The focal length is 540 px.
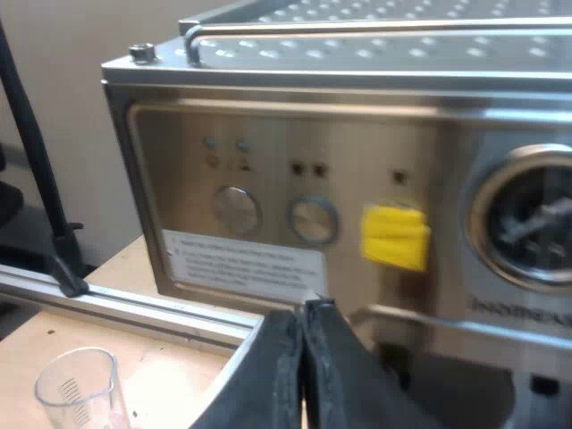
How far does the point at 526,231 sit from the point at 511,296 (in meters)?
0.025

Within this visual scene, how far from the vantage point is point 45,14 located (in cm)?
99.9

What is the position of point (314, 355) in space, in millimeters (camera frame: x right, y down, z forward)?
(4, 23, 97)

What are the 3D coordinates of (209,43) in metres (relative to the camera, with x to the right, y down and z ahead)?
(-0.034, -0.074, 0.224)

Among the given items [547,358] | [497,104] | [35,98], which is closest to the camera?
[497,104]

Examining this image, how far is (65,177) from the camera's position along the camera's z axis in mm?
1185

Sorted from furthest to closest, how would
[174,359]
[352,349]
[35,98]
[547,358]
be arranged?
[35,98] → [174,359] → [547,358] → [352,349]

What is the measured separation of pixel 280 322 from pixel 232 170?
0.345 feet

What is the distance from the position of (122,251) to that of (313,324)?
2.208 feet

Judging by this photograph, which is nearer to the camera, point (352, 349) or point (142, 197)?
point (352, 349)

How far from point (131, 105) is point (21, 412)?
1.324 feet

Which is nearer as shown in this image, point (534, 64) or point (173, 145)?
point (534, 64)

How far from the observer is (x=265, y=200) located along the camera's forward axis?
0.664ft

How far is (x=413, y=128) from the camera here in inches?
6.71

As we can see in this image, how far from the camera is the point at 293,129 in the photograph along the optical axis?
18.4 cm

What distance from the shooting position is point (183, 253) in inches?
9.01

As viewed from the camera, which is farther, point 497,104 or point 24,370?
point 24,370

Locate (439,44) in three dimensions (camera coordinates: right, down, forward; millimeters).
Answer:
(49, -61, 187)

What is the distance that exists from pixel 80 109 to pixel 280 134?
39.10 inches

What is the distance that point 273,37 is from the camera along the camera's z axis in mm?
218

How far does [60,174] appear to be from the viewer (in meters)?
1.189

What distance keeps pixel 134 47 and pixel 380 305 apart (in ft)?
0.441

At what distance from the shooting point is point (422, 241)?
18.7cm
